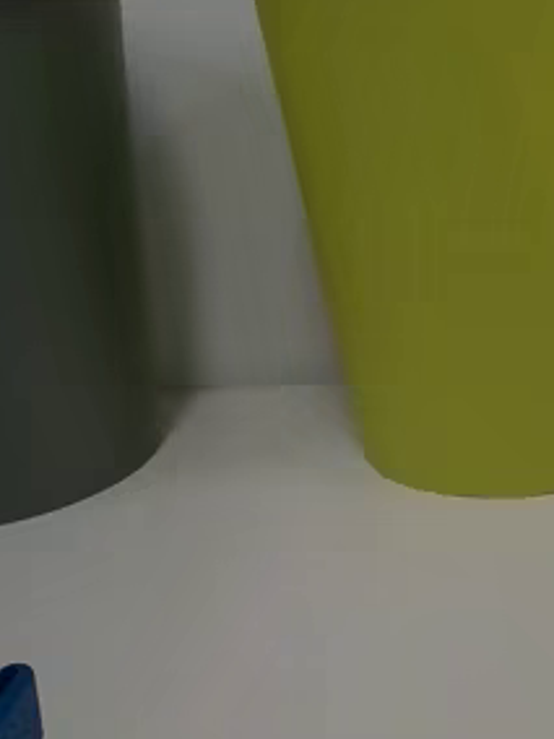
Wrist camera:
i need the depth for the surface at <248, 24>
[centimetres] approx. 55.8 cm
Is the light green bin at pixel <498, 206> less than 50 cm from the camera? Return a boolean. true
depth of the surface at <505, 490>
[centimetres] approx. 42.8 cm
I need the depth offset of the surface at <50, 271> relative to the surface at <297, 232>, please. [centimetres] approx. -12.3 cm
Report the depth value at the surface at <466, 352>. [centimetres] approx. 41.1 cm
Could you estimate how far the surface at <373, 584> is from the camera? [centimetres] approx. 37.9 cm
